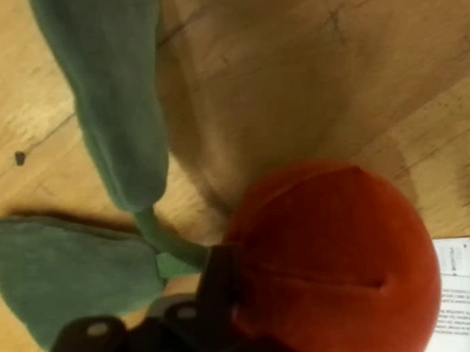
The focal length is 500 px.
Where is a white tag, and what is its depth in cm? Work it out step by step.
Pixel: (454, 248)
Opposite edges: (454, 238), (456, 275)
Size in pixels = sqrt((456 - 454)^2 + (275 - 238)^2) = 37 px
True size ≈ 1.6 cm
Depth = focal length * true size / size in pixels = 500 * 1.6 / 37 = 21.6 cm
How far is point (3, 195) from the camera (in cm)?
20.8
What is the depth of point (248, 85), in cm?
18.6
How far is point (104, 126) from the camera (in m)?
0.156
